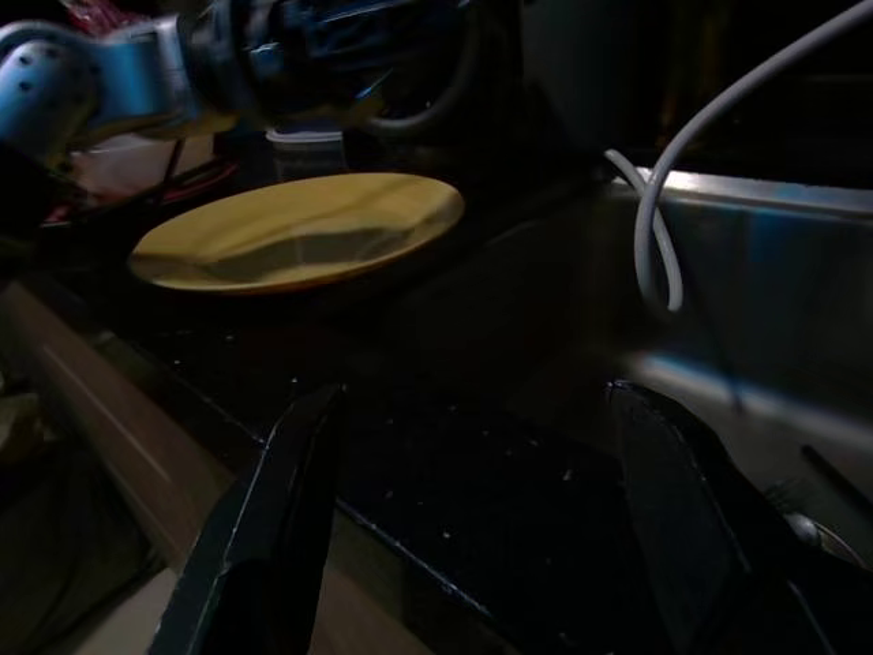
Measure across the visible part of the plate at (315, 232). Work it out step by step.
True size ≈ 21.7 cm
Edge pixels: (128, 265), (464, 206)
Size in pixels = √((464 − 128)² + (265 − 206)²) = 341 px
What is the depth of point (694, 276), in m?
0.472
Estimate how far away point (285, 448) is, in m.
0.083
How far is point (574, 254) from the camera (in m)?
0.530
